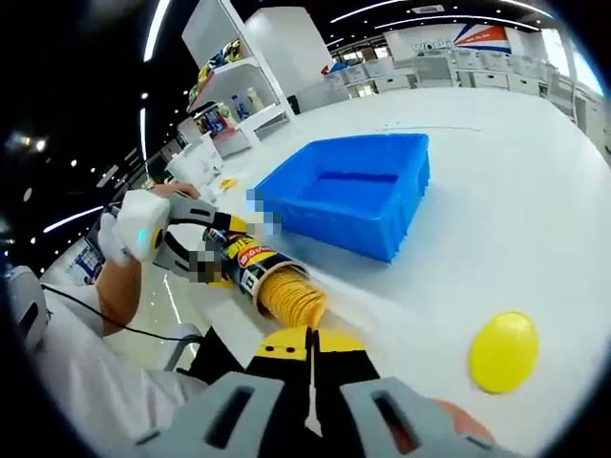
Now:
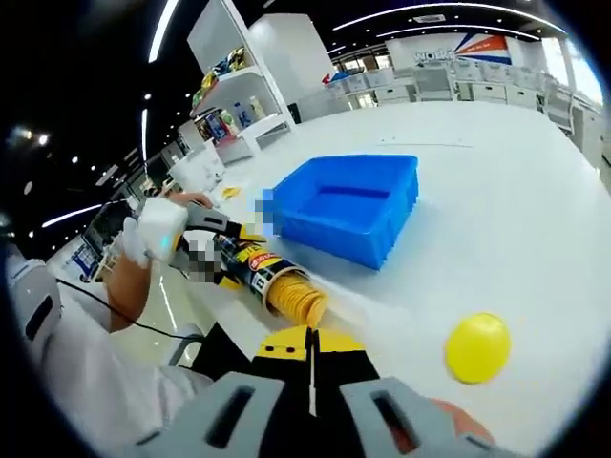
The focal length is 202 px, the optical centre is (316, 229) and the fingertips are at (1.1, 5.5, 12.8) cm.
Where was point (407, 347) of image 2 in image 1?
[424, 352]
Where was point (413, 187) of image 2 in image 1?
[425, 169]
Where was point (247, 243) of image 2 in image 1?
[238, 236]
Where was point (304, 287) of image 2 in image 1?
[300, 286]
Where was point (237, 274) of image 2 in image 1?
[227, 272]
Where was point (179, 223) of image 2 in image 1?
[159, 216]
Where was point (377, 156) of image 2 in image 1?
[383, 135]
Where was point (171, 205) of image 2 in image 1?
[151, 197]
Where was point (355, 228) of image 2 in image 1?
[362, 213]
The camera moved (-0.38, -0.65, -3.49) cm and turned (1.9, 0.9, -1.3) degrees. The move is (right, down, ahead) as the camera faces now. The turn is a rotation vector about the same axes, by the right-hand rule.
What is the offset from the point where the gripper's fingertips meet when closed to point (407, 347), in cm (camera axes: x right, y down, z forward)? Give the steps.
In image 1: (424, 352)
Lens distortion: too large to triangulate
Depth ~ 15.8 cm
Right of the camera ~ 9.0 cm
Down from the camera ~ 11.5 cm
From the fingertips = (right, down, depth) - fingertips = (9.0, 11.5, 15.8) - (1.1, 5.5, 12.8) = (7.9, 6.0, 3.0) cm
Between the fingers? no
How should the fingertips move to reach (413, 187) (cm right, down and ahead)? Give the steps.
In image 1: (425, 169)
Lens distortion: too large to triangulate
Depth ~ 27.0 cm
Right of the camera ~ 14.5 cm
Down from the camera ~ -6.3 cm
From the fingertips = (right, down, depth) - fingertips = (14.5, -6.3, 27.0) - (1.1, 5.5, 12.8) = (13.4, -11.8, 14.2) cm
Between the fingers? no
